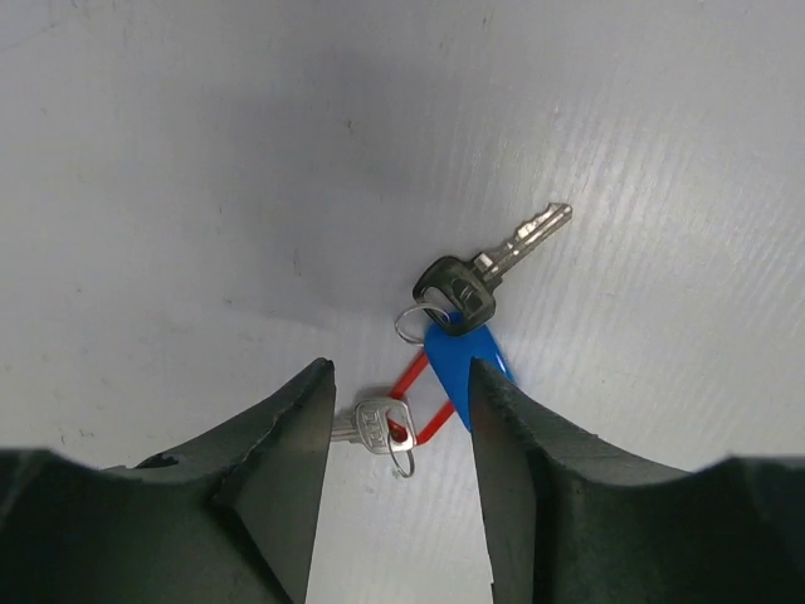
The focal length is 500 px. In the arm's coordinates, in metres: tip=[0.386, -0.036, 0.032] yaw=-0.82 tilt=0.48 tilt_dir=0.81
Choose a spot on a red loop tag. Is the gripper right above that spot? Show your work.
Red loop tag: at (421, 402)
Spot straight below the gripper: (405, 341)
Gap right in the picture: about 0.006 m
Gap up in the picture: about -0.025 m
Picture right, in the arm's axes = (cos(yaw), sin(yaw)) = (cos(-0.82), sin(-0.82)) = (0.682, -0.731)
Picture up, in the arm's axes = (-sin(yaw), cos(yaw)) = (0.731, 0.682)
Move = gap right * picture right + gap up * picture up = 0.006 * (0.682, -0.731) + (-0.025) * (0.731, 0.682) = (-0.014, -0.021) m
Target = tip + move = (0.386, -0.036) + (-0.014, -0.021) = (0.372, -0.057) m
Distance to move = sqrt((-0.014)^2 + (-0.021)^2) = 0.025 m
Lined up (within 0.02 m)? 0.025 >= 0.02, so no
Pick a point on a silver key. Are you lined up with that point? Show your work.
Silver key: at (379, 425)
Spot straight below the gripper: (405, 341)
Gap right in the picture: about -0.009 m
Gap up in the picture: about -0.035 m
Picture right, in the arm's axes = (cos(yaw), sin(yaw)) = (cos(-0.82), sin(-0.82)) = (0.682, -0.731)
Picture up, in the arm's axes = (-sin(yaw), cos(yaw)) = (0.731, 0.682)
Move = gap right * picture right + gap up * picture up = -0.009 * (0.682, -0.731) + (-0.035) * (0.731, 0.682) = (-0.032, -0.017) m
Target = tip + move = (0.386, -0.036) + (-0.032, -0.017) = (0.354, -0.053) m
Distance to move = sqrt((-0.032)^2 + (-0.017)^2) = 0.036 m
Lined up (within 0.02 m)? 0.036 >= 0.02, so no
